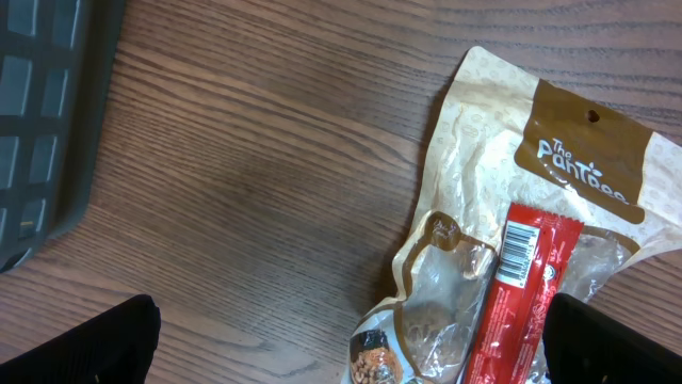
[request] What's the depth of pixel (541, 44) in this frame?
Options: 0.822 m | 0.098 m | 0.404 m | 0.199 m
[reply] 0.199 m
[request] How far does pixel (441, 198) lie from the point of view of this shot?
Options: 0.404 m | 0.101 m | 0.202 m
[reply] 0.202 m
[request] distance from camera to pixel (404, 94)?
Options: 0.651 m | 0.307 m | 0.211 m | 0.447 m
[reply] 0.211 m
